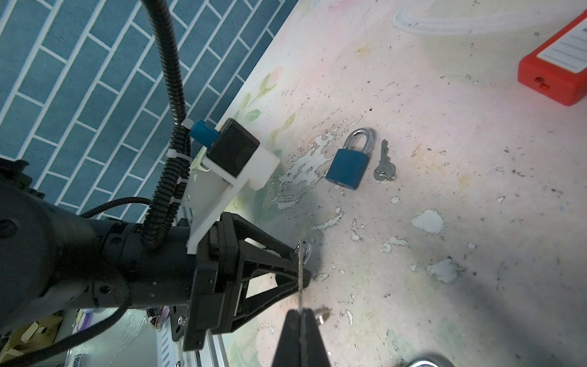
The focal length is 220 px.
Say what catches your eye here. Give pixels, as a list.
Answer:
- thin key (299,277)

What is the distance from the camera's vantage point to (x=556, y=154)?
144mm

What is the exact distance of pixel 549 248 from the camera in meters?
0.13

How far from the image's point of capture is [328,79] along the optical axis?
0.33 m

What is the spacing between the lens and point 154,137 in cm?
55.5

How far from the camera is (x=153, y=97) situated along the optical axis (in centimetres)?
51.6

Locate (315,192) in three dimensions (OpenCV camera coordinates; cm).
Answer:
(2.7, 1.1, 26.4)

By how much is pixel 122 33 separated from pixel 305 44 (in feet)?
1.15

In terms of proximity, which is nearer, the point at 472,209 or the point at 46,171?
the point at 472,209

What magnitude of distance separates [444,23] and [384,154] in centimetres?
14.8

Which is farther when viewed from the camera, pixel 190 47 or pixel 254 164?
pixel 190 47

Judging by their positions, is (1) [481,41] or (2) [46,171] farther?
(2) [46,171]

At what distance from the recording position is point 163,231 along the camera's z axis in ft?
0.51

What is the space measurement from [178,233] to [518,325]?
22.5 centimetres

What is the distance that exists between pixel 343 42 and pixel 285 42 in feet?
0.57

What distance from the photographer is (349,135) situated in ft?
0.83

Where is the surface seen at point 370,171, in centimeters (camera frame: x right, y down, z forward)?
(7.8, -1.1, 22.8)

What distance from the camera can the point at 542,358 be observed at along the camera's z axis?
11.5 centimetres
